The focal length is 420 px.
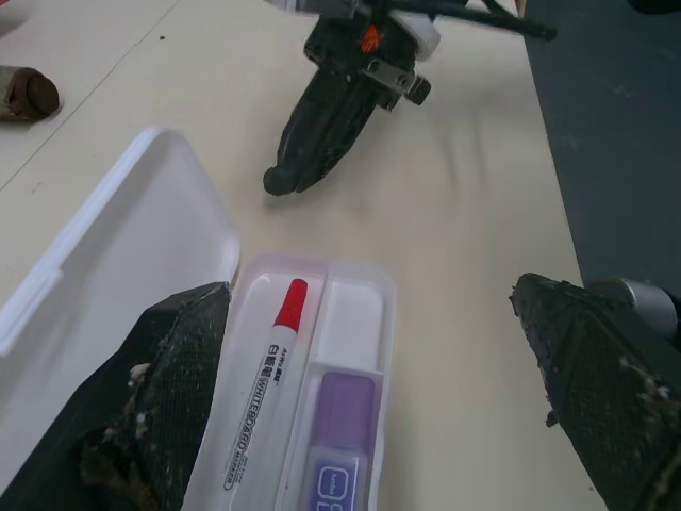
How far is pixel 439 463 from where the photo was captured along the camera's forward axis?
186 millimetres

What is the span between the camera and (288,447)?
18.7cm

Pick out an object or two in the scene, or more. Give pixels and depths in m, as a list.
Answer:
- purple marker (341, 427): 0.180 m
- red marker (266, 373): 0.205 m

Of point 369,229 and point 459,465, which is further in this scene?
point 369,229

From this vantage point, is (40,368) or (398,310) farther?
(398,310)

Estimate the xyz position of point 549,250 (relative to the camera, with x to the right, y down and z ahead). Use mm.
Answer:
(130, -5, 259)

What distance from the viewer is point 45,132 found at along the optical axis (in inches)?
12.59

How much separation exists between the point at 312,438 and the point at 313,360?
0.126 feet

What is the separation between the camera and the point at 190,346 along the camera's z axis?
7.7cm

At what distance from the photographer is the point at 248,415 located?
0.635ft

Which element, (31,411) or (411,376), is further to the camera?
(411,376)

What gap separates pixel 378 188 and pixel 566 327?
0.21 metres

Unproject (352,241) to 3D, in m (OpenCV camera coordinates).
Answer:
(0.008, -0.010, 0.257)

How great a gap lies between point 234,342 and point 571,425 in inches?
6.66

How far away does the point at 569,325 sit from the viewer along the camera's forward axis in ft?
0.26

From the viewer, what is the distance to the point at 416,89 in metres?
0.25

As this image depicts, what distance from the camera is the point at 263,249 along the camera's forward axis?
9.90 inches

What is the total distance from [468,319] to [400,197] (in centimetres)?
9.6
